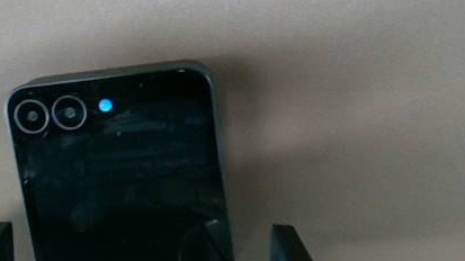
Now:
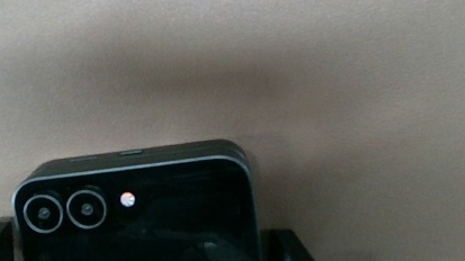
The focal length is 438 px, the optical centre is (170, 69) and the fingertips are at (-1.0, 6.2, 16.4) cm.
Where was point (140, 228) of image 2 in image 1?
[116, 131]
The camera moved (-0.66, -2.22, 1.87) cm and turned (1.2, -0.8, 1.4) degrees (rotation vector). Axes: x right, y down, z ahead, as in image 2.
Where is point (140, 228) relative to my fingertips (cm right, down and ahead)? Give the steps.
Same point in image 1: (116, 131)
Lens distortion: small
Without the rotation = (116, 131) rotated by (-1.2, 0.8, -1.4) degrees = (124, 142)
Parallax in y = 142 - 228 = -86 px
Pixels from centre = 142 - 69 = 73 px
Depth = (focal length * move down - pixels from centre * move ahead) / parallax = (438 * (-2.22) - 73 * 1.87) / (-86) = (-972.36 - 136.51) / (-86) = -1108.87 / (-86) = 12.9 cm
Right of the camera = (x - centre x) * depth / focal length = (140 - 170) * 12.9 / 438 = -0.9 cm
Down from the camera = (y - centre y) * depth / focal length = (228 - 69) * 12.9 / 438 = 4.7 cm
Offset = (right, down, depth) - fingertips = (-0.9, 4.7, 12.9) - (-1.0, 6.2, 16.4) = (0.1, -1.5, -3.5) cm
Between the fingers? maybe
